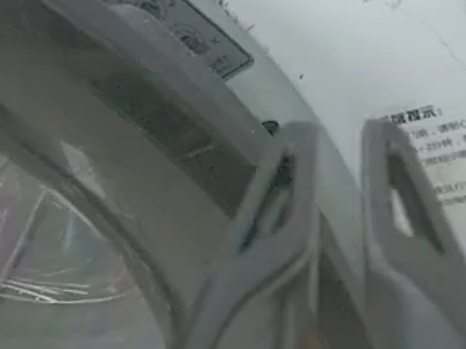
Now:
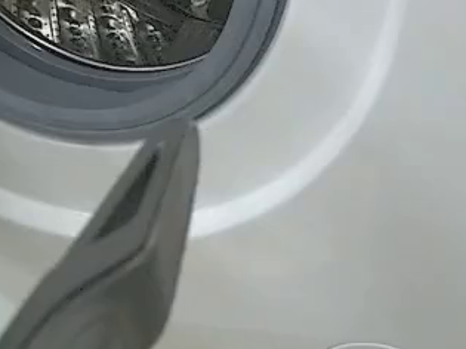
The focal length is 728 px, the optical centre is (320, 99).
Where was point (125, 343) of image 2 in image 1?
on the gripper
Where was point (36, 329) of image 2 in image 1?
on the gripper
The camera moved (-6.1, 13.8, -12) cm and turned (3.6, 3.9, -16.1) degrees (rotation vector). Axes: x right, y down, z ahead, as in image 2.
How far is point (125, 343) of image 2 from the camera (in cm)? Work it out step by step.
Same point in image 1: it moves with the camera, so can't triangulate
Estimated depth ≈ 8.2 cm
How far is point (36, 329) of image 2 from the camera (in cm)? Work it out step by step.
Same point in image 1: it moves with the camera, so can't triangulate
Estimated depth ≈ 7.4 cm
